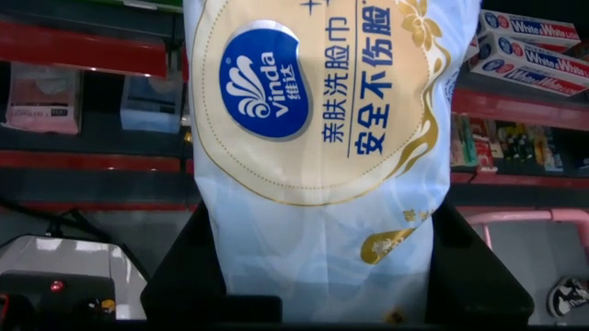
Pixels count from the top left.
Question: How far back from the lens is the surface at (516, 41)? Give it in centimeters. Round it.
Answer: approx. 42 centimeters

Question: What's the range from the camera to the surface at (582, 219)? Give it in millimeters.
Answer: approx. 516 millimeters

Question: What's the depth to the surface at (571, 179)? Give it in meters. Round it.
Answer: approx. 1.08 meters

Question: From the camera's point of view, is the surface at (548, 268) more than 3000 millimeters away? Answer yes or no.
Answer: no

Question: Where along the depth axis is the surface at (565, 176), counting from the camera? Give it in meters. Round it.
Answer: approx. 1.06 meters

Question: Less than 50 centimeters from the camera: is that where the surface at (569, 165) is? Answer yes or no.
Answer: no

